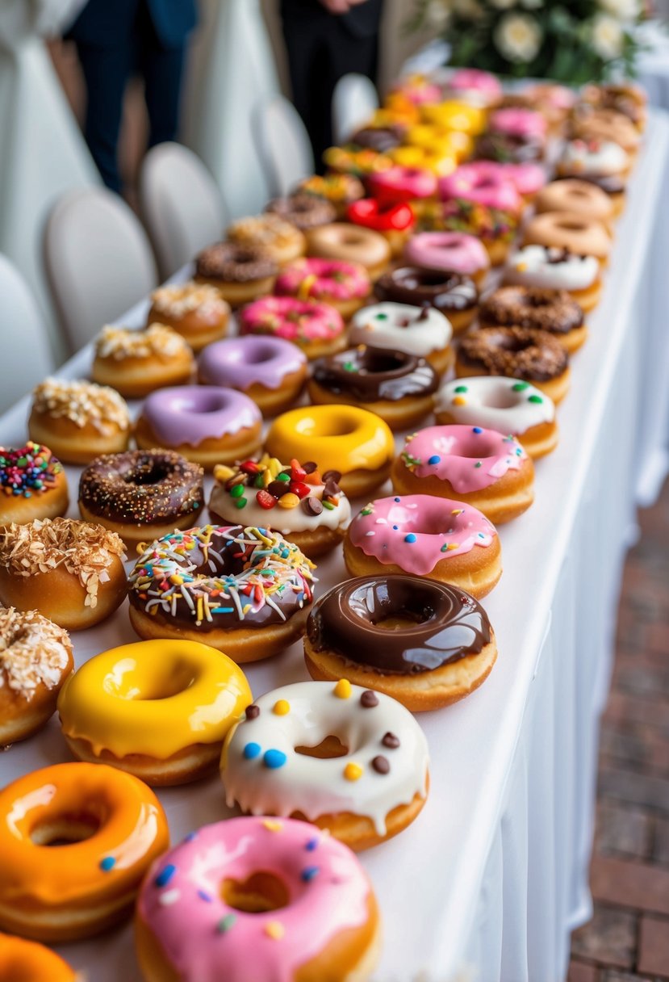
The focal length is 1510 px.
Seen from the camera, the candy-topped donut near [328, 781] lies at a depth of twenty-six inches.
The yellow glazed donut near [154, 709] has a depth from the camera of twenty-seven inches.
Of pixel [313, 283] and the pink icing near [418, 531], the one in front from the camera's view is the pink icing near [418, 531].
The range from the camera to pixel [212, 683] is twenty-eight inches.
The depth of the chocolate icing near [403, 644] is twenty-eight inches.
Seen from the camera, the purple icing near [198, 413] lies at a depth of thirty-eight inches.
